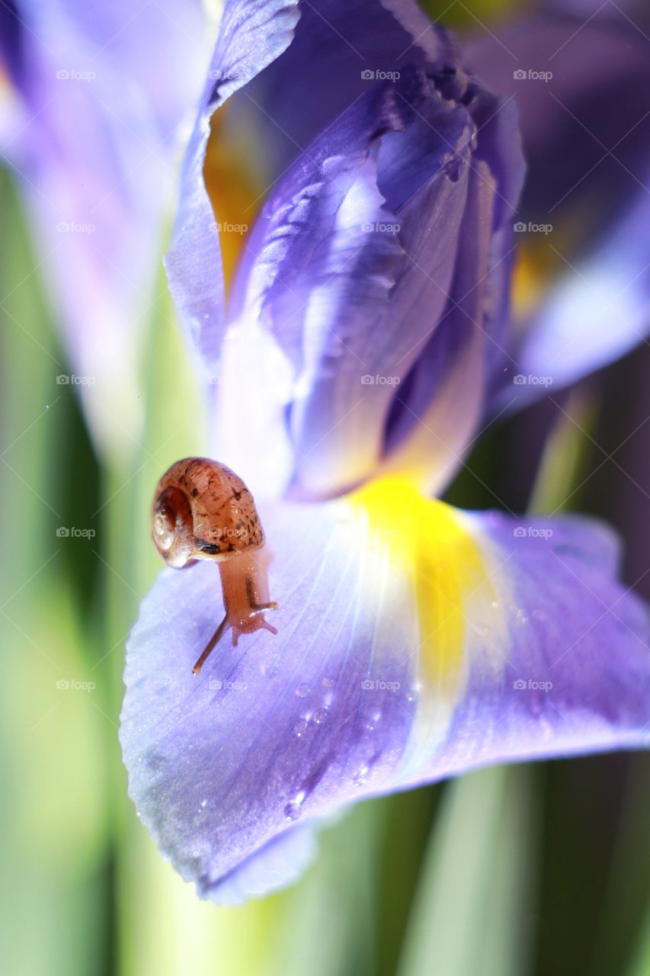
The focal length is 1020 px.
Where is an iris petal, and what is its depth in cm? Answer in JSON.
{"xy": [374, 675], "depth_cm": 7.6}
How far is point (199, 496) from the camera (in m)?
0.075
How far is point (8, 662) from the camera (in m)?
0.086
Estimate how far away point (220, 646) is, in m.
0.076
